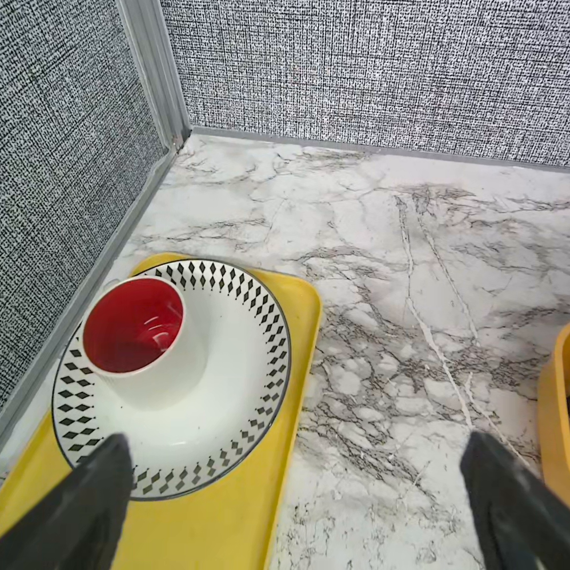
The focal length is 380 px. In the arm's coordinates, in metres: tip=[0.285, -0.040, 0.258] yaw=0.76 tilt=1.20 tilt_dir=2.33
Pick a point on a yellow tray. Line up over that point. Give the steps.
Yellow tray: pixel (212, 528)
Going straight down, the gripper lands at: (291, 549)
Gap right in the picture ≈ -0.058 m
Gap up in the picture ≈ 0.011 m
Picture right, in the arm's axes = (cos(yaw), sin(yaw)) = (cos(0.76), sin(0.76)) = (0.725, 0.689)
Picture up, in the arm's axes = (-sin(yaw), cos(yaw)) = (-0.689, 0.725)
Move = gap right × picture right + gap up × picture up = -0.058 × (0.725, 0.689) + 0.011 × (-0.689, 0.725) = (-0.050, -0.032) m
Goal = tip + move = (0.285, -0.040) + (-0.050, -0.032) = (0.235, -0.072) m
Length of the move = √((-0.050)² + (-0.032)²) = 0.059 m
Lined up before moving (within 0.02 m)? 0.059 ≥ 0.02, so no
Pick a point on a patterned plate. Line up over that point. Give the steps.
Patterned plate: pixel (189, 440)
Going straight down, the gripper lands at: (291, 549)
Gap right in the picture ≈ -0.083 m
Gap up in the picture ≈ 0.067 m
Picture right, in the arm's axes = (cos(yaw), sin(yaw)) = (cos(0.76), sin(0.76)) = (0.725, 0.689)
Picture up, in the arm's axes = (-sin(yaw), cos(yaw)) = (-0.689, 0.725)
Move = gap right × picture right + gap up × picture up = -0.083 × (0.725, 0.689) + 0.067 × (-0.689, 0.725) = (-0.106, -0.009) m
Goal = tip + move = (0.285, -0.040) + (-0.106, -0.009) = (0.179, -0.049) m
Length of the move = √((-0.106)² + (-0.009)²) = 0.106 m
Lined up before moving (within 0.02 m)? 0.106 ≥ 0.02, so no
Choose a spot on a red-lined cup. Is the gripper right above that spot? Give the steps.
Red-lined cup: pixel (140, 340)
Going straight down, the gripper lands at: (291, 549)
Gap right in the picture ≈ -0.134 m
Gap up in the picture ≈ 0.137 m
Picture right, in the arm's axes = (cos(yaw), sin(yaw)) = (cos(0.76), sin(0.76)) = (0.725, 0.689)
Picture up, in the arm's axes = (-sin(yaw), cos(yaw)) = (-0.689, 0.725)
Move = gap right × picture right + gap up × picture up = -0.134 × (0.725, 0.689) + 0.137 × (-0.689, 0.725) = (-0.192, 0.007) m
Goal = tip + move = (0.285, -0.040) + (-0.192, 0.007) = (0.093, -0.033) m
Length of the move = √((-0.192)² + 0.007²) = 0.192 m
Lined up (within 0.02 m)? 0.192 ≥ 0.02, so no
